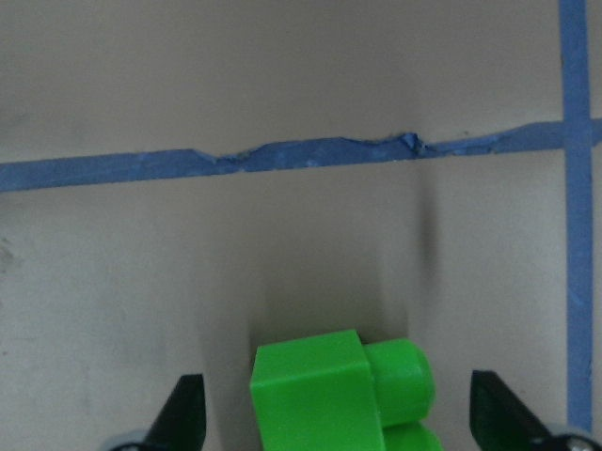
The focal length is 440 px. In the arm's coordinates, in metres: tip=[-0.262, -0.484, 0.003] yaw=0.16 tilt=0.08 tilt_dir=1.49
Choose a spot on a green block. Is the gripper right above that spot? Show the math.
Green block: pixel (310, 395)
Where the gripper would land: (335, 382)
Offset right in the image ≈ -0.009 m
Offset up in the image ≈ 0.007 m (measured in the arm's xy plane; from this camera angle, the point appears below the landing spot)
Image right, in the arm's axes = (cos(yaw), sin(yaw)) = (cos(0.16), sin(0.16)) = (0.987, 0.159)
Image up, in the arm's axes = (-sin(yaw), cos(yaw)) = (-0.159, 0.987)
Move = offset right * image right + offset up * image up = -0.009 * (0.987, 0.159) + 0.007 * (-0.159, 0.987) = (-0.010, 0.005) m
Target = tip + move = (-0.262, -0.484) + (-0.010, 0.005) = (-0.272, -0.479) m
Distance to move = sqrt((-0.010)^2 + 0.005^2) = 0.011 m
Lined up (within 0.02 m)? 0.011 < 0.02, so yes
